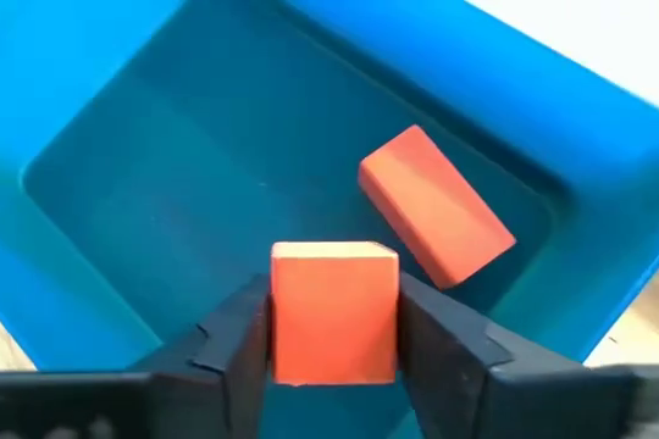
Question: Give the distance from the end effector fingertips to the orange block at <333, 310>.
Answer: 0.019 metres

